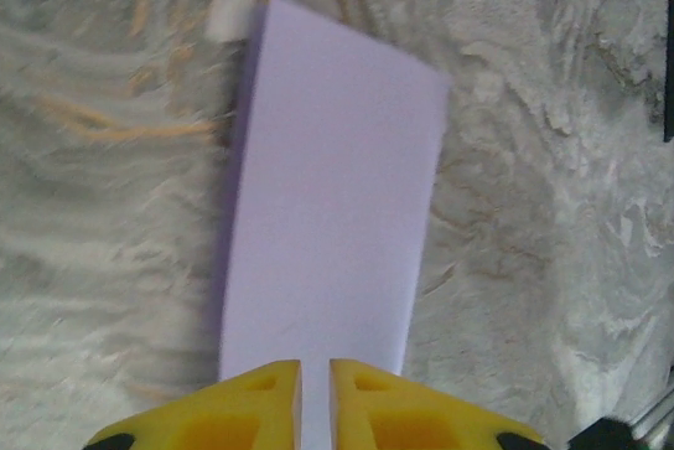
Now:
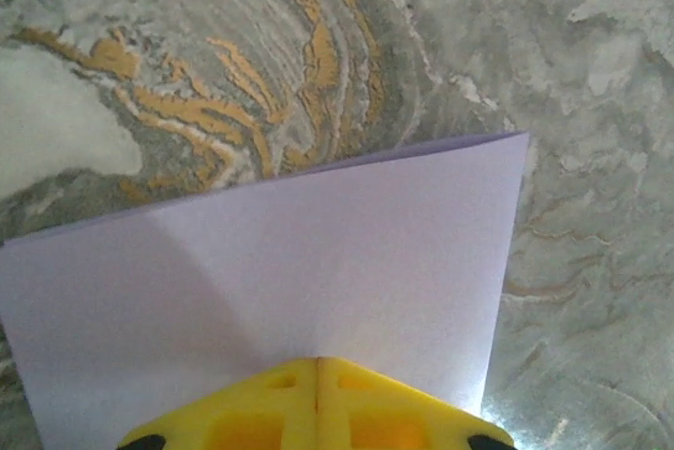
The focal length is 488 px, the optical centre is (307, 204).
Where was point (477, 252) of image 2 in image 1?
[412, 164]
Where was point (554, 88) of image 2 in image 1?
[455, 87]
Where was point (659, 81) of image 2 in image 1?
[517, 108]
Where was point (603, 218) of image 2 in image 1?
[489, 188]
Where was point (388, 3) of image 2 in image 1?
[375, 13]
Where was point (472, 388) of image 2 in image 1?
[408, 269]
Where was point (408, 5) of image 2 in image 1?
[383, 17]
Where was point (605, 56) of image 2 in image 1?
[483, 80]
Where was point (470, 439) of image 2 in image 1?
on the gripper
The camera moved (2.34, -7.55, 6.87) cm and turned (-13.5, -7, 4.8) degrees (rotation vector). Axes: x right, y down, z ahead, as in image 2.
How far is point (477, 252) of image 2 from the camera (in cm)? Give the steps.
In image 1: (412, 164)
Lens distortion: small
Without the rotation = (412, 164) rotated by (13.5, 7, -4.8) degrees = (475, 28)
Shift in y = 28 - 252 = -224 px
Pixels from centre = 28 - 204 = -176 px
Depth = (focal length * move down - pixels from centre * move ahead) / shift = (488 * (-7.55) - (-176) * 6.87) / (-224) = (-3684.4 - (-1209.12)) / (-224) = -2475.28 / (-224) = 11.1 cm
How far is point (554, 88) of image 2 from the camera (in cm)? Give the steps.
In image 1: (455, 87)
Lens distortion: small
Without the rotation = (455, 87) rotated by (13.5, 7, -4.8) degrees = (524, -71)
Shift in y = -71 - 88 = -159 px
Pixels from centre = -71 - 204 = -275 px
Depth = (focal length * move down - pixels from centre * move ahead) / shift = (488 * (-7.55) - (-275) * 6.87) / (-159) = (-3684.4 - (-1889.25)) / (-159) = -1795.15 / (-159) = 11.3 cm
